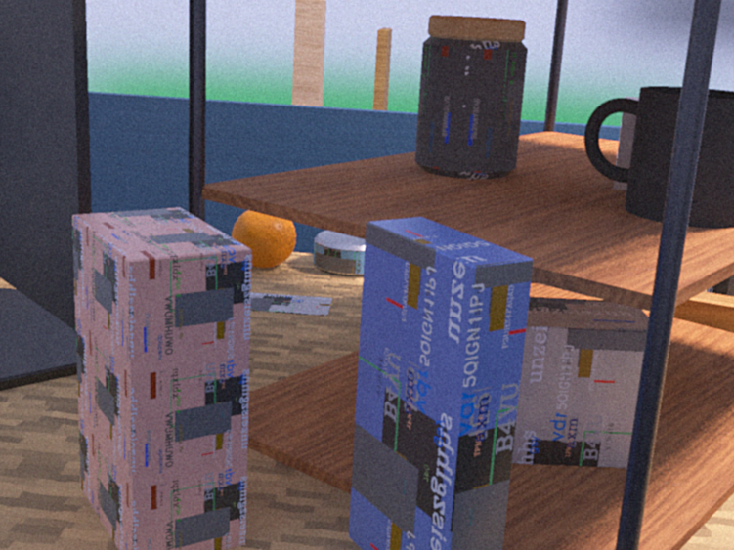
For the box near (436, 395) and the card near (290, 304), which is farther from the camera?
A. the card
B. the box
A
i need the depth for the jar near (471, 97)
A. 5053 millimeters
B. 1332 millimeters
C. 684 millimeters
D. 2594 millimeters
C
Depth of the block near (712, 311) from the viewer?
A. 636 millimeters
B. 1390 millimeters
C. 2054 millimeters
D. 940 millimeters
D
what's the real distance the card near (290, 304) to the jar near (471, 97)
A. 642 millimeters
B. 336 millimeters
B
Depth order question: does the spot at pixel (649, 457) come after the spot at pixel (592, 461) going away from the camera?
A. No
B. Yes
A
Length of the straight line joining the box near (436, 395) and the block near (712, 311)?
A. 568 millimeters
B. 289 millimeters
A
